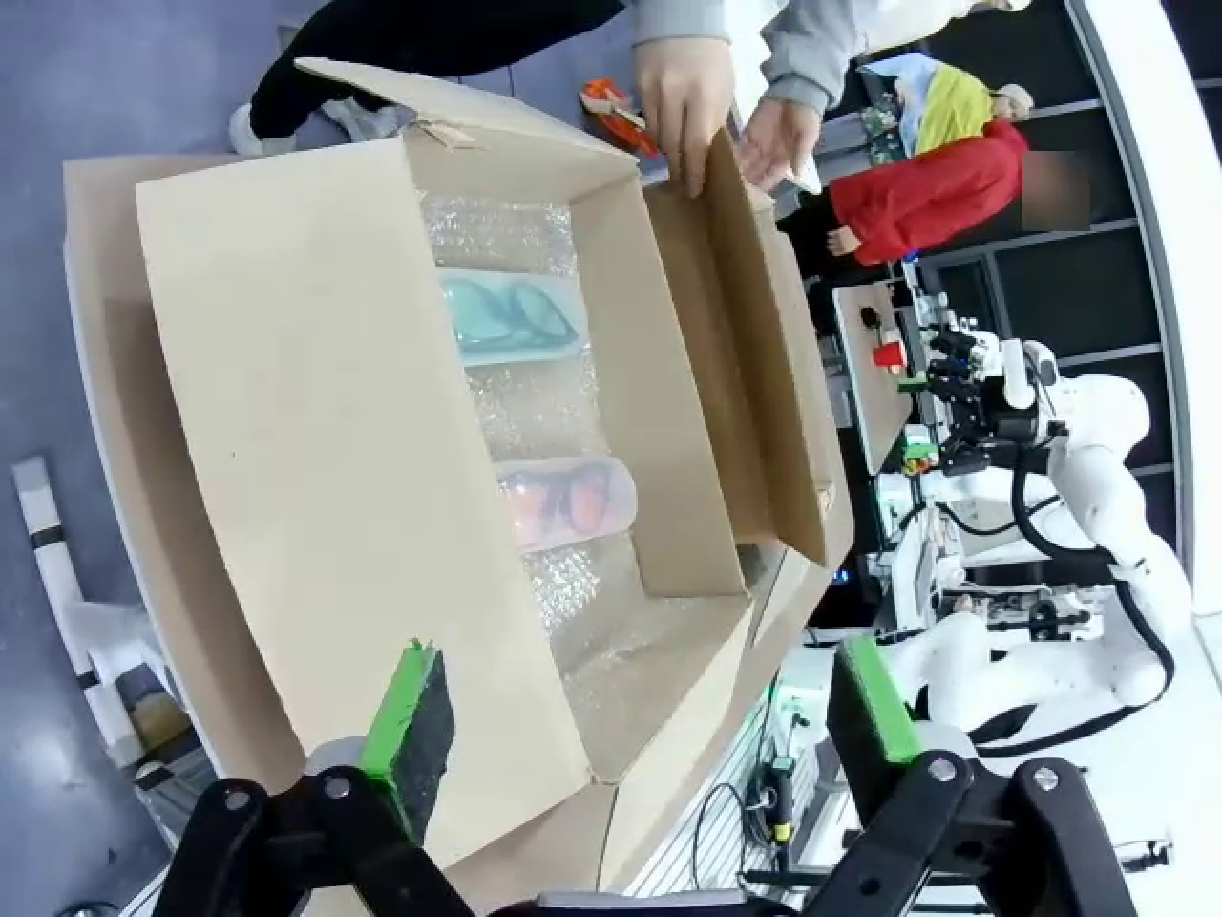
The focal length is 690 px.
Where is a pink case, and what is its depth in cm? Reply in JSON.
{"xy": [568, 501], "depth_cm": 51.5}
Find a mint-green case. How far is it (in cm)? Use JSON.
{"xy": [512, 316], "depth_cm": 47.7}
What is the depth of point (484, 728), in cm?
30.2
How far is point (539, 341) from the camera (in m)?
0.493
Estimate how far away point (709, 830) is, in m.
0.944
